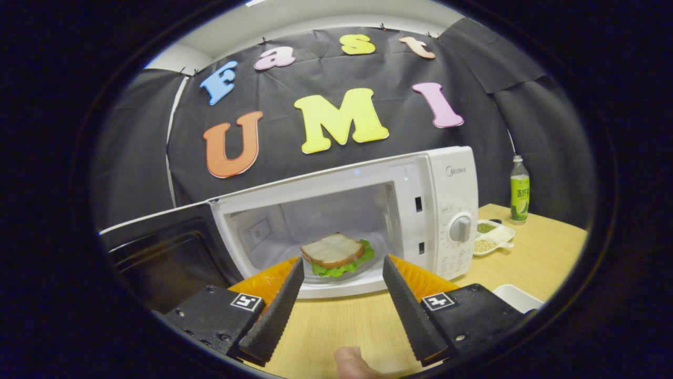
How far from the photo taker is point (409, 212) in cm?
21.2

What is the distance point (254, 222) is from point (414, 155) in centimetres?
35.7

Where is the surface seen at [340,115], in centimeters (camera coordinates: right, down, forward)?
(1.0, -35.0, 59.8)

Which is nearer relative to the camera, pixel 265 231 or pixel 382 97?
pixel 265 231

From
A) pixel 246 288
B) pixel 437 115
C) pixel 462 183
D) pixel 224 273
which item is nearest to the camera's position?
pixel 246 288

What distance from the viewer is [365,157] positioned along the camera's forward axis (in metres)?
0.620

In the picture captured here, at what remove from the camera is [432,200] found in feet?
0.615

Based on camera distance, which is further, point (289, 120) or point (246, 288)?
point (289, 120)

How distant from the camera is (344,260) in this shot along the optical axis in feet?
0.864

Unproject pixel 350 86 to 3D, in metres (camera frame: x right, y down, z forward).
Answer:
(0.052, -0.527, 0.589)

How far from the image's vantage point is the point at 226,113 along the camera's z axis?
0.579 metres

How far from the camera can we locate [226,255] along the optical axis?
0.232m

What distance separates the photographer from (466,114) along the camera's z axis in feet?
1.744

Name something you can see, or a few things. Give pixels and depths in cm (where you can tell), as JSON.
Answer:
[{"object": "bench", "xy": [546, 252]}, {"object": "microwave", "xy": [452, 179], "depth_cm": 17.9}, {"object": "counter", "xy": [526, 263]}, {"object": "sandwich", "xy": [334, 252], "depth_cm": 29.3}]

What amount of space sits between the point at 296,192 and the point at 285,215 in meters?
0.301

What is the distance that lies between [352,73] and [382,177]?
71.3 cm

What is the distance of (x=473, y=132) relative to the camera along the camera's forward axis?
53.7 centimetres

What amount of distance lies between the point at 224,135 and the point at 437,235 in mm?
850
